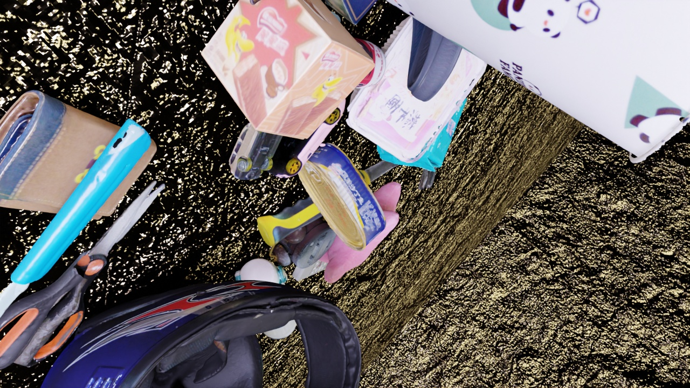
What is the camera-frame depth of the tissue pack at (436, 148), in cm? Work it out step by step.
Edge pixels: (376, 149), (466, 101)
Physical size across the view: about 14.7 cm
Size in pixels = sqrt((466 - 376)^2 + (149 - 101)^2) = 102 px
Focal length: about 490 px
Depth = focal length * physical size / size in pixels = 490 * 14.7 / 102 = 70.6 cm
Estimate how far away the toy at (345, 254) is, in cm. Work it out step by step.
Edge pixels: (400, 190), (325, 280)
Physical size across the view: about 19.8 cm
Size in pixels = sqrt((400 - 325)^2 + (280 - 190)^2) = 117 px
Depth = focal length * physical size / size in pixels = 490 * 19.8 / 117 = 82.9 cm
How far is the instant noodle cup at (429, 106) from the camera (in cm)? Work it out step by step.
Edge pixels: (448, 39), (377, 146)
Physical size across the view: about 16.4 cm
Size in pixels = sqrt((448 - 377)^2 + (146 - 39)^2) = 128 px
Depth = focal length * physical size / size in pixels = 490 * 16.4 / 128 = 62.8 cm
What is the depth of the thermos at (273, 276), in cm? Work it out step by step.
Edge pixels: (251, 260), (291, 334)
Physical size across the view: about 13.5 cm
Size in pixels = sqrt((291 - 251)^2 + (334 - 260)^2) = 84 px
Depth = focal length * physical size / size in pixels = 490 * 13.5 / 84 = 78.8 cm
